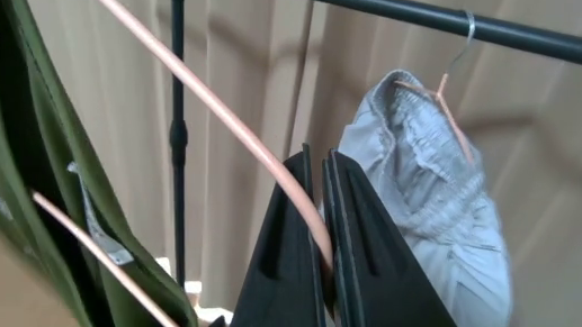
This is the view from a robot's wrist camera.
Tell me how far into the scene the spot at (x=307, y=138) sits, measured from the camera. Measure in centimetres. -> Close to 72.3 cm.
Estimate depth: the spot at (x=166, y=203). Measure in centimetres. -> Estimated at 127.6 cm.
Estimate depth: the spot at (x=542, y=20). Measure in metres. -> Roughly 0.496 m.
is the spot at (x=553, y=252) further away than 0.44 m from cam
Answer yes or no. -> yes
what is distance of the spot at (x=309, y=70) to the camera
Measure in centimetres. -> Estimated at 66.4 cm.
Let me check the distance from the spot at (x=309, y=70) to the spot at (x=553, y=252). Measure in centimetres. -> Just about 51.9 cm.
